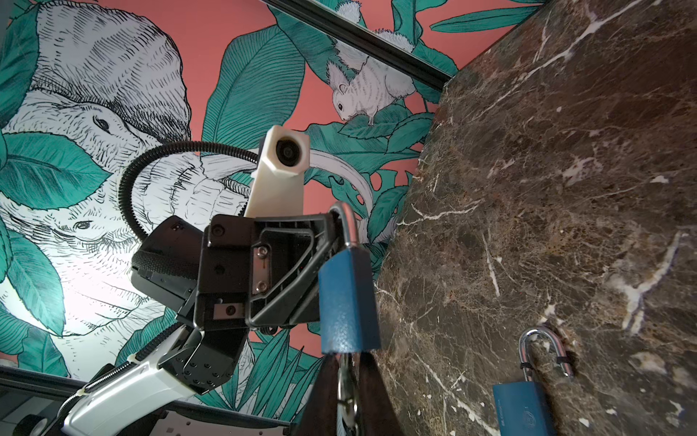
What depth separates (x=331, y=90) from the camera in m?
0.631

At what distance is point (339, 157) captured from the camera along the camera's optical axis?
0.652 m

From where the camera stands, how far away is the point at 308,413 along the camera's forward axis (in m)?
0.063

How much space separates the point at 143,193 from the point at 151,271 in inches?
20.36

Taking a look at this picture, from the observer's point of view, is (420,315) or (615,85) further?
(420,315)

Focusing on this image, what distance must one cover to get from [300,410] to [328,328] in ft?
2.657

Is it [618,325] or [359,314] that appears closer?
[359,314]

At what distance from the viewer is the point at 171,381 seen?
0.235 m

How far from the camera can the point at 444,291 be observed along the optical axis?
0.374 m

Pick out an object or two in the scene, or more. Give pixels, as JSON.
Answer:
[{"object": "key ring", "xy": [345, 400]}]

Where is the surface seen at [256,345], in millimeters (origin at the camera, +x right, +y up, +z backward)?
(-249, -312, -684)

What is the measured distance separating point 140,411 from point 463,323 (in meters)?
0.378

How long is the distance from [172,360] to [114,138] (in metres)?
0.582

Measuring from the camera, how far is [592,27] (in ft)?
0.896

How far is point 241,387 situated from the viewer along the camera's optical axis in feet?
2.271

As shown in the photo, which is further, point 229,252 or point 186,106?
point 186,106

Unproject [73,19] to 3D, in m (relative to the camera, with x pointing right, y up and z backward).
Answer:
(-0.580, 0.414, -0.522)

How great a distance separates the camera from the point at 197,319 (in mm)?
151
